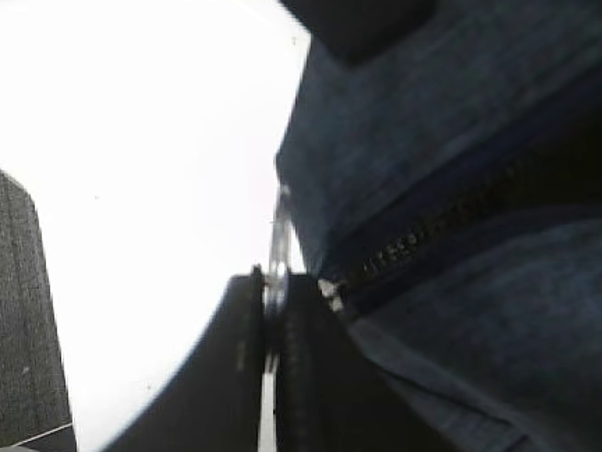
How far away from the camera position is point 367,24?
121 millimetres

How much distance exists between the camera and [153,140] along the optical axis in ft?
1.15

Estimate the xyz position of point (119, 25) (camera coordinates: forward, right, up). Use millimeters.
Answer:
(395, -108, 118)

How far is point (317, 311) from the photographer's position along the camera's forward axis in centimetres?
10.2

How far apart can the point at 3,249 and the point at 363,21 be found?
132.3 cm

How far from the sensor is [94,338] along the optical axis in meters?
0.30

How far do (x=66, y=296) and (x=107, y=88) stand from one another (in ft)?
0.40

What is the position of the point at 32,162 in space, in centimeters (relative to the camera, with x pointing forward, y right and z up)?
(35.7, -14.2, 3.4)

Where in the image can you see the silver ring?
(278, 250)

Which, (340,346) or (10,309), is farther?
(10,309)

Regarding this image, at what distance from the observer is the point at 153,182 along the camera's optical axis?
33.9 centimetres

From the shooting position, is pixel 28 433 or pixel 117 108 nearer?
pixel 117 108

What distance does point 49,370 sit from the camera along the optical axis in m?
1.17

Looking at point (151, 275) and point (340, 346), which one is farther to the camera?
point (151, 275)

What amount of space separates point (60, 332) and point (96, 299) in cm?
2.1

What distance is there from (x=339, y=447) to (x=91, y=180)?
0.981 ft

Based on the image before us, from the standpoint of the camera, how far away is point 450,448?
0.07 m

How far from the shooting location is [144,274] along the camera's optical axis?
31.6 cm
